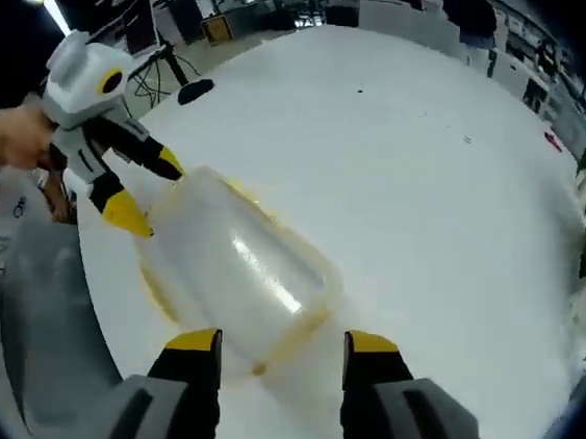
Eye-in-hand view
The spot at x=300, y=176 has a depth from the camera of 0.268 m.
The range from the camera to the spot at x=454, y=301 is 0.169 m.
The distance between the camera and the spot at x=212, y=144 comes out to 0.330 m.
